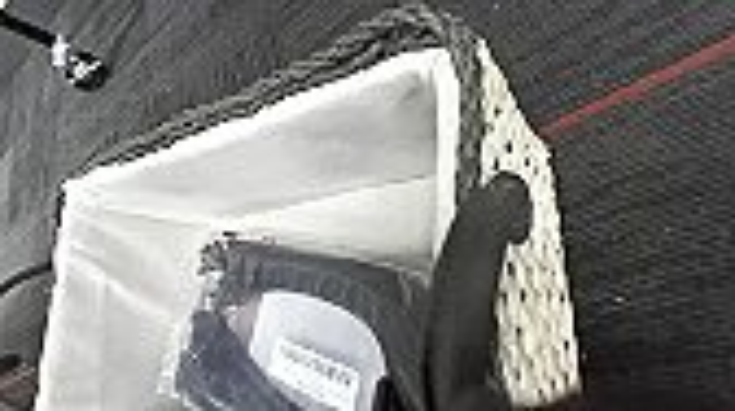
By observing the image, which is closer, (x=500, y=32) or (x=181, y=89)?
(x=500, y=32)

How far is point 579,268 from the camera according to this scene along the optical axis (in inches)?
10.12

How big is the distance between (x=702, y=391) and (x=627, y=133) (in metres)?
0.160

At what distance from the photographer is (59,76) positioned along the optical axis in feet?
3.099

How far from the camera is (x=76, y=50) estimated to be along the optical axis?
2.420ft

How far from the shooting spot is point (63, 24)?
1.002 metres

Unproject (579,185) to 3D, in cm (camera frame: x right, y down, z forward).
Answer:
(15.5, -1.6, 26.5)

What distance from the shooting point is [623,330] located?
238 mm

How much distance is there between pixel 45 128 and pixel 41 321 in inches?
18.91

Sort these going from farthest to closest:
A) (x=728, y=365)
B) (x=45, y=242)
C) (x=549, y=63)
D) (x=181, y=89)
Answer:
1. (x=45, y=242)
2. (x=181, y=89)
3. (x=549, y=63)
4. (x=728, y=365)

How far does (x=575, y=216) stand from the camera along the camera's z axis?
0.866 feet

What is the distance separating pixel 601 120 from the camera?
0.265 meters

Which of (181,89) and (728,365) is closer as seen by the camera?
(728,365)

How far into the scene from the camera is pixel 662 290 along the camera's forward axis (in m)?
0.231

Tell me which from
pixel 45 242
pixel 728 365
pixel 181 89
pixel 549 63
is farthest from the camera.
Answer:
pixel 45 242

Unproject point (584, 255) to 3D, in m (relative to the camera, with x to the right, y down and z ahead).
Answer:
(0.153, 0.032, 0.257)

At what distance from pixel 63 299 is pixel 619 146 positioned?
0.450 meters

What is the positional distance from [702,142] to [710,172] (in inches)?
0.78

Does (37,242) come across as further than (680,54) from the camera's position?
Yes

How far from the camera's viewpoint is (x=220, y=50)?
550mm

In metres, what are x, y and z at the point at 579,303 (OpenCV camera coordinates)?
(0.148, 0.064, 0.254)

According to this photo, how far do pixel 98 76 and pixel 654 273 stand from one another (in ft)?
3.042

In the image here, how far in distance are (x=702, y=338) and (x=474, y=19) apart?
0.283 metres
